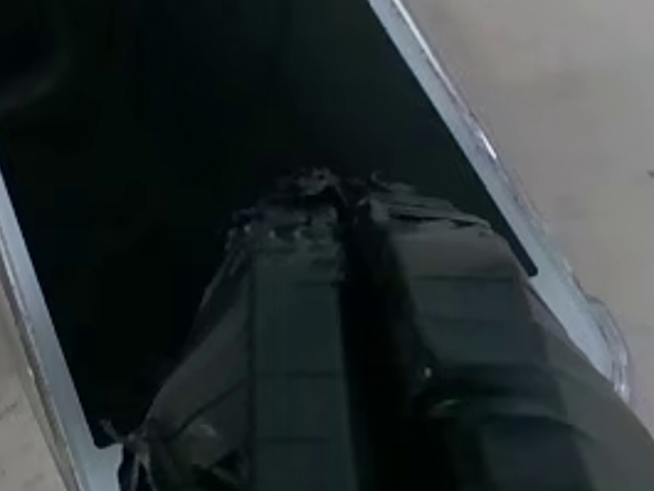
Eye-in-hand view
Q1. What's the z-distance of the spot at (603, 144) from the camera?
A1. 12.6 cm

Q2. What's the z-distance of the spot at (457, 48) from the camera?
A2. 12.9 cm

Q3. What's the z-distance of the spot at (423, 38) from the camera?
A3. 12.8 cm

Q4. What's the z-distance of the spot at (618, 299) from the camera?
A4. 11.7 cm

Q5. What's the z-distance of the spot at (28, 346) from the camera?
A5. 10.5 cm

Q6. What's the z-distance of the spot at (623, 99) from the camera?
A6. 12.9 cm

